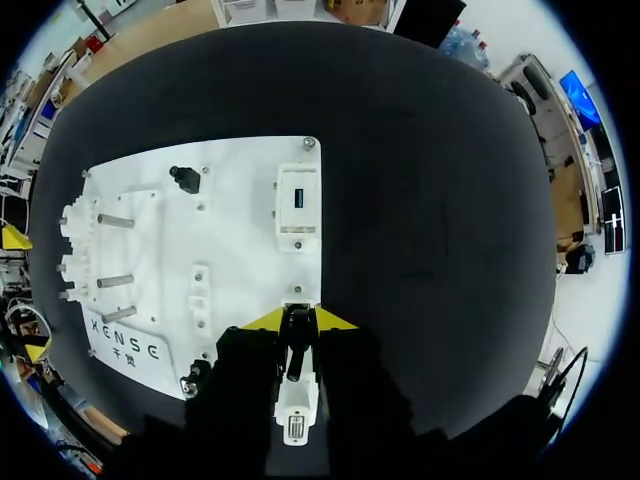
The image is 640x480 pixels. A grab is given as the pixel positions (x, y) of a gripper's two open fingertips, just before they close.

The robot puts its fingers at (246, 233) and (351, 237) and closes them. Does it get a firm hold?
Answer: Yes

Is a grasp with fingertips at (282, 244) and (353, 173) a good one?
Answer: No

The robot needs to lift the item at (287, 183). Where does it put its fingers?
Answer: [[264, 204], [334, 204]]

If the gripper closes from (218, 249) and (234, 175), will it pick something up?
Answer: No

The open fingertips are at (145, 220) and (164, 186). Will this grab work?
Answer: No

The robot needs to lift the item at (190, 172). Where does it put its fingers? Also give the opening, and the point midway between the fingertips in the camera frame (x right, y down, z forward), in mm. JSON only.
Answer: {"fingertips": [[168, 186], [225, 184]], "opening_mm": 51, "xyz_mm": [-84, -36, 137]}

